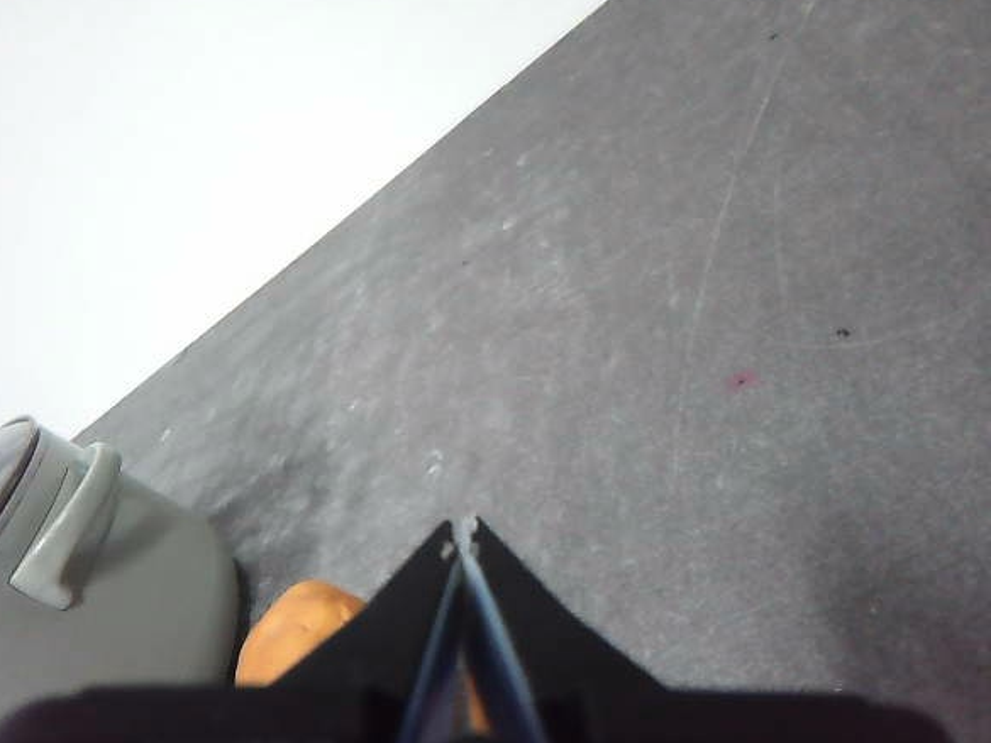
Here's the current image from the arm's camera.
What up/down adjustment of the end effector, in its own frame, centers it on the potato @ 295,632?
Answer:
Down by 100 mm
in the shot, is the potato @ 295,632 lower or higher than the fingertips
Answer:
Lower
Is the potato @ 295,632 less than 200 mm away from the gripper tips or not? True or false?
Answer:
True
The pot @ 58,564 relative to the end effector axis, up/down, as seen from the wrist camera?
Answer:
Down by 97 mm
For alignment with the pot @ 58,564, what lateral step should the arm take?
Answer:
Left by 156 mm
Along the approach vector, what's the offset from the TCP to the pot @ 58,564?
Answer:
Approximately 138 mm
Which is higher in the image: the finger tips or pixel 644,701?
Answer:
The finger tips
